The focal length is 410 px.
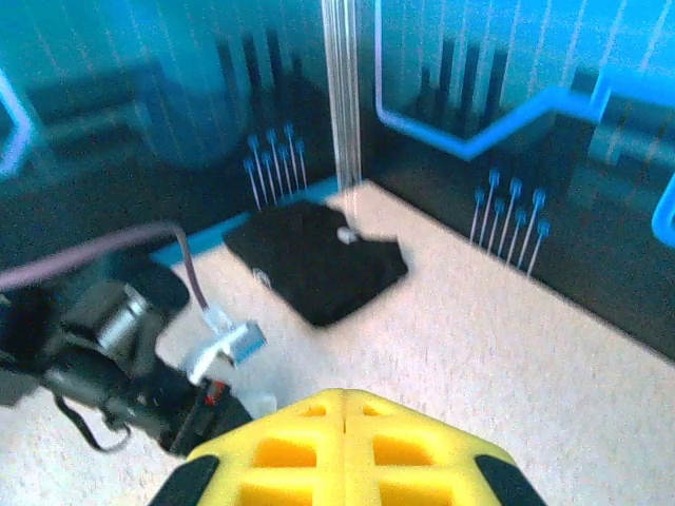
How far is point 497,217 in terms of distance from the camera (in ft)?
2.04

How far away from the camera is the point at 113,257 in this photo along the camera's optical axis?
0.29m

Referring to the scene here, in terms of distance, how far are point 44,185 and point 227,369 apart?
1.239 feet

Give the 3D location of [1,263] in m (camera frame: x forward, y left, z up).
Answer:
(0.601, 0.497, -0.008)

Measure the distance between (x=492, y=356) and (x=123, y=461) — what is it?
0.44 meters

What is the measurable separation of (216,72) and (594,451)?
0.70 m

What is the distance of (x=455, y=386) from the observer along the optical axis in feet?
1.59

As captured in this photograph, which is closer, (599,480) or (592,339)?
(599,480)

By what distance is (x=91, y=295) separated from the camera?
27.8 cm

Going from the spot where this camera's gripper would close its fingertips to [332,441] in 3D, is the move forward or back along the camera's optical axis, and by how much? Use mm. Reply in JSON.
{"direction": "back", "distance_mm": 26}

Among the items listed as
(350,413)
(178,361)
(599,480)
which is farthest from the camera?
(178,361)

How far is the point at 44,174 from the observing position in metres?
0.58

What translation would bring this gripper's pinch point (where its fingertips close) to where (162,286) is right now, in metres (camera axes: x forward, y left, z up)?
(0.220, 0.135, 0.013)

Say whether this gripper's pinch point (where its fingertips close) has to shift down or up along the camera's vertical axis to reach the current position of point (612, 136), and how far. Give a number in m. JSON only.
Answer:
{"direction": "up", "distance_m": 0.166}

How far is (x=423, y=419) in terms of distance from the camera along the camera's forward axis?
7.5 centimetres

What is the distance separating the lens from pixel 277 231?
665mm

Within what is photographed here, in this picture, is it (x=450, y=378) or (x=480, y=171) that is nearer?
(x=450, y=378)

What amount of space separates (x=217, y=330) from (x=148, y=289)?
117 mm

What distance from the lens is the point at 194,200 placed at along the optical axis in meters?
0.73

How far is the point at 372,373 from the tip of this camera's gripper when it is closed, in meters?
0.43

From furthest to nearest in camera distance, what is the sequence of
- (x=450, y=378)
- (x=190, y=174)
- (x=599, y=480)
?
(x=190, y=174)
(x=450, y=378)
(x=599, y=480)

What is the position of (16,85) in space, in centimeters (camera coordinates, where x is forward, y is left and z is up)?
(51.4, 40.6, 21.6)

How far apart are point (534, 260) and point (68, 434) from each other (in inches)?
25.11

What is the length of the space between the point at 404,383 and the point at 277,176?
1.597 ft

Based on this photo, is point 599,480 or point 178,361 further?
point 178,361

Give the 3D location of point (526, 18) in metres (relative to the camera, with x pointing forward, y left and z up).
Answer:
(0.467, -0.214, 0.273)

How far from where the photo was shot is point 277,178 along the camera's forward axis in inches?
31.99
